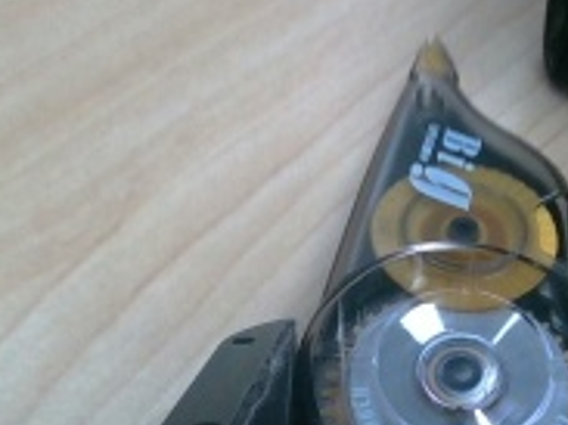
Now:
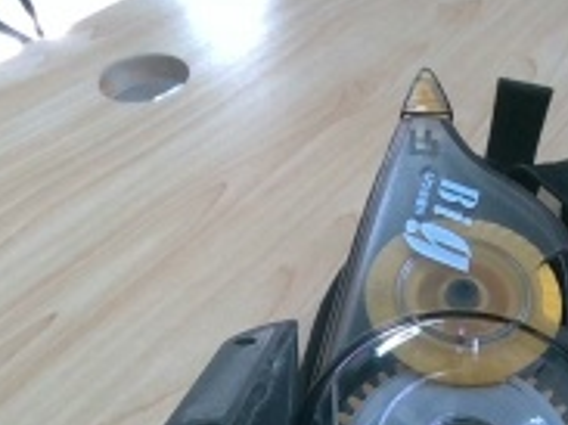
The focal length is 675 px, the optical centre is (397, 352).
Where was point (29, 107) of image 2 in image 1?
out of view
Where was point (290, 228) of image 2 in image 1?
out of view
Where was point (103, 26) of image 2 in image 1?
out of view
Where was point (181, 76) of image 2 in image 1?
out of view
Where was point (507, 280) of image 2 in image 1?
moved
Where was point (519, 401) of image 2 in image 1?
moved
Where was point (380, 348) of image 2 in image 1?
moved
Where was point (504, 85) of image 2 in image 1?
out of view
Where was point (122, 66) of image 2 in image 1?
out of view
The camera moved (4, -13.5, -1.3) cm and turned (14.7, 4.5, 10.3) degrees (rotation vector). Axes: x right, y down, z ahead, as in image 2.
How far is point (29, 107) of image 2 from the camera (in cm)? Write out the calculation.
Same point in image 1: out of view, so can't triangulate
Depth by eye ≈ 35.2 cm
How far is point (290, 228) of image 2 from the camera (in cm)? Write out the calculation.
Same point in image 1: out of view, so can't triangulate
Depth by eye ≈ 29.5 cm
